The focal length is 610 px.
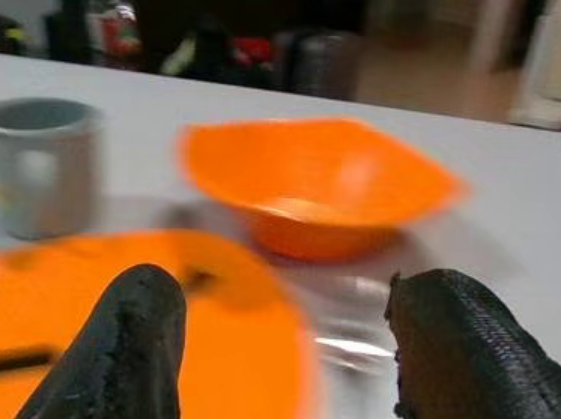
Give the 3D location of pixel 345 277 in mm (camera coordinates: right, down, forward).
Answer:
(41, 44, 390)

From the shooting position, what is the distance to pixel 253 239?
412 millimetres

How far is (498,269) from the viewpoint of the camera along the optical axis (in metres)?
0.426

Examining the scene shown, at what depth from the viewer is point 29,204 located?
38.2 cm

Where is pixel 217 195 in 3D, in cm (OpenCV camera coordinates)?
(-3.9, -0.8, 37.0)

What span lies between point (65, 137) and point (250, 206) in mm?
124

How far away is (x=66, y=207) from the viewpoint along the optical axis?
0.391 metres

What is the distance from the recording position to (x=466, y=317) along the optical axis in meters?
0.078

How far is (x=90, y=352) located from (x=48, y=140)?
325mm

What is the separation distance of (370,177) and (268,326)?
7.41 inches

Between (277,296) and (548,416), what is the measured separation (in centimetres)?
27.5

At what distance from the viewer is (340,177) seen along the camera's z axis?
479mm

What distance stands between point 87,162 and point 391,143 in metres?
0.222

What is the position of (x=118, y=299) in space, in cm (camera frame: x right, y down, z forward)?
(-2.2, 1.2, 8.1)

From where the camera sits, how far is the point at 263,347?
302 millimetres

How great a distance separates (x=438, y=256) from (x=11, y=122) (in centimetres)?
30.8

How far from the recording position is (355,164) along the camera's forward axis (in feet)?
1.573

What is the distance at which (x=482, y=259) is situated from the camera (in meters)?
0.437
